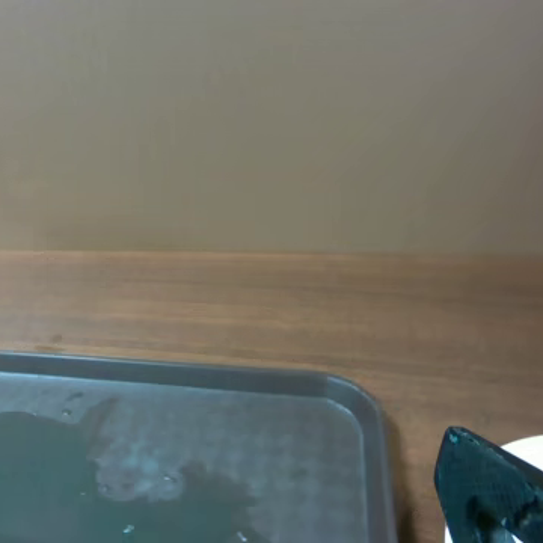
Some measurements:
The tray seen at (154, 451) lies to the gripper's left.
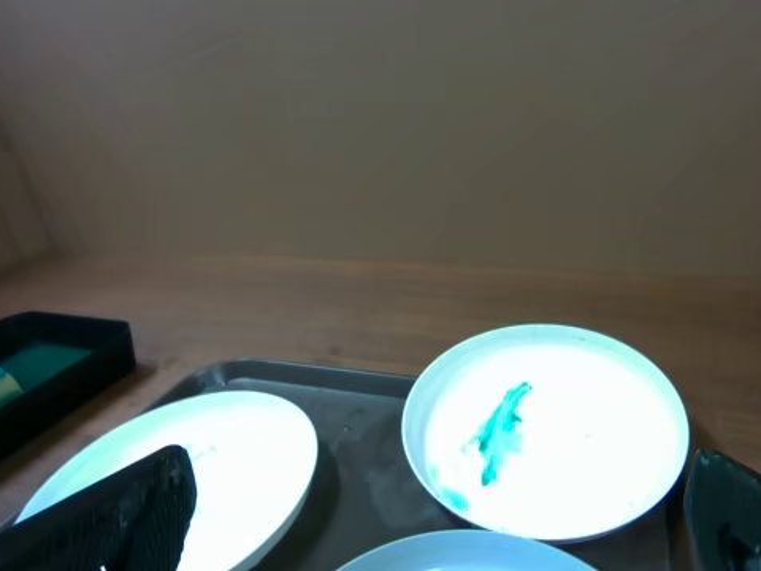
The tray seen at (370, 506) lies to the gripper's left.
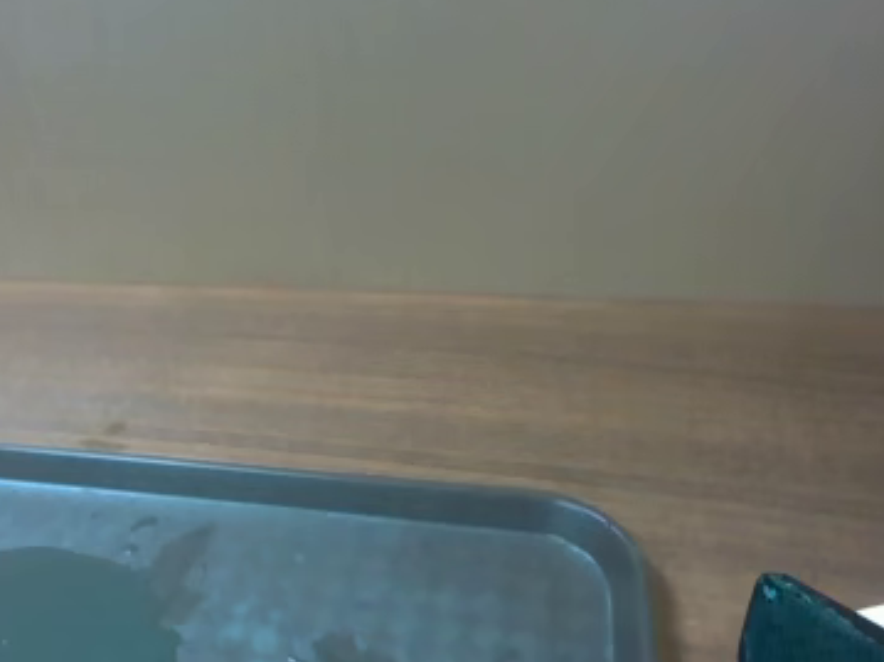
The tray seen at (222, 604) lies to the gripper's left.
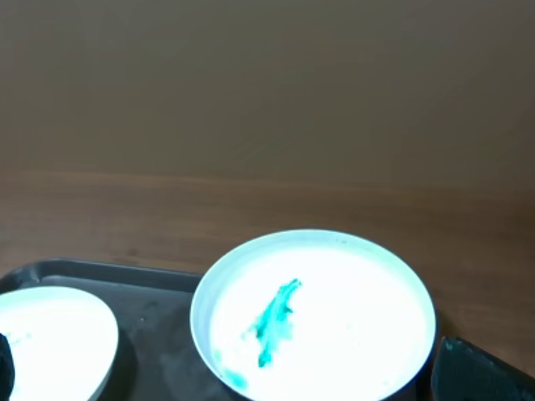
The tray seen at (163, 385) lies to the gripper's left.
